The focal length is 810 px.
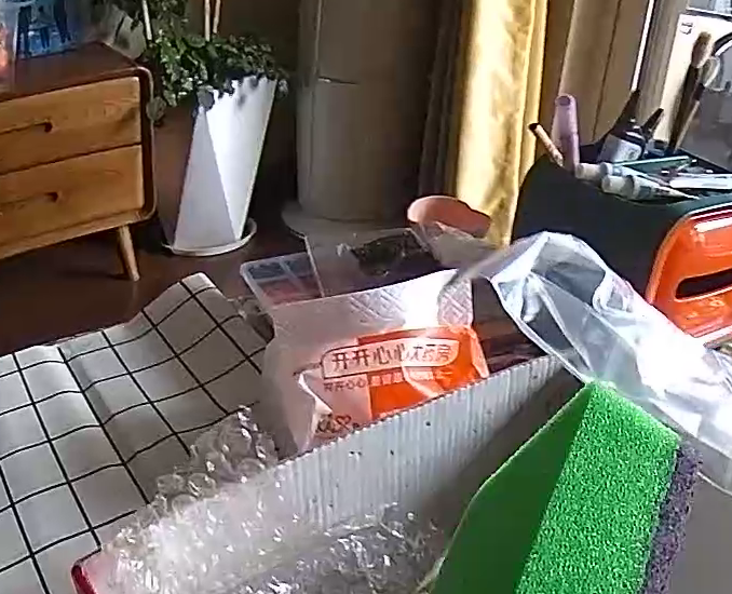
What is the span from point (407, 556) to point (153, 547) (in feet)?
0.389

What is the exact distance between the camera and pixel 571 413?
0.135 meters

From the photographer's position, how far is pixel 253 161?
1.767 meters

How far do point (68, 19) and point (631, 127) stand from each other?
57.67 inches

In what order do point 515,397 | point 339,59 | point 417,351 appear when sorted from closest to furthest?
point 515,397
point 417,351
point 339,59

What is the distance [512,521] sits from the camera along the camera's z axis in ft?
0.415

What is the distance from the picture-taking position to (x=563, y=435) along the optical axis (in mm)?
133

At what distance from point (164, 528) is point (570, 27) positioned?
1504 mm

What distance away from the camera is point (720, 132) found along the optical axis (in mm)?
1865

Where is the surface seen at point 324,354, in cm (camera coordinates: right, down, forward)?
(-2.2, 3.0, 42.3)

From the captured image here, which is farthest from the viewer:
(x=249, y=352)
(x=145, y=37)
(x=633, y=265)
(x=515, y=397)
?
(x=145, y=37)

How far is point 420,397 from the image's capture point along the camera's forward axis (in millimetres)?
431

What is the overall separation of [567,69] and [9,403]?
54.46 inches

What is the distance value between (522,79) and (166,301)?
115.9 cm

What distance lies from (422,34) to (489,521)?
1.624 metres

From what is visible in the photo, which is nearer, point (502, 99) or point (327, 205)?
point (502, 99)

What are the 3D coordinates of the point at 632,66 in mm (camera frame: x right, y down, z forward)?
(519, -492, 1558)

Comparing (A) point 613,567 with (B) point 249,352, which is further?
(B) point 249,352

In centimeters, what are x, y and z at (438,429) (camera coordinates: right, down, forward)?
(3.2, 5.8, 35.1)

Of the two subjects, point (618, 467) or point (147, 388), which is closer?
point (618, 467)

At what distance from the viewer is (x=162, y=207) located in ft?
5.615

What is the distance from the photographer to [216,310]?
58.3 cm

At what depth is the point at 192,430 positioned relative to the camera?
1.586 feet
